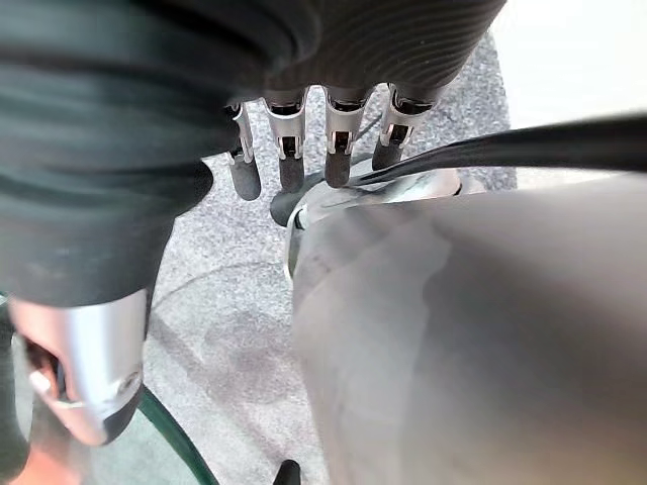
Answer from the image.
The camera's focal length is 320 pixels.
Q1. Between the point at (x=401, y=454) and the point at (x=587, y=415), how far is it? Use inches. Just the number.
A1. 1.5

Q2. Between the point at (x=397, y=340) and the point at (x=586, y=372), how far is it? Use inches. Just the number.
A2. 1.7

Q3. Between the point at (x=523, y=381) and the point at (x=362, y=95), how far is it? Use inches. Just the number.
A3. 3.3

Q4. What is the distance between the camera and the point at (x=401, y=454)? Use inches. Just the number.
A4. 3.1

Q5. The point at (x=287, y=348) vs the point at (x=586, y=372): is the first one farther from the camera?
A5. Yes

Q6. Looking at this photo, what's the depth of the point at (x=523, y=381)? Use inches. Just the number.
A6. 2.9

Q7. How far does the camera sit from the point at (x=362, y=95)? Use inches. Just the number.
A7. 3.6

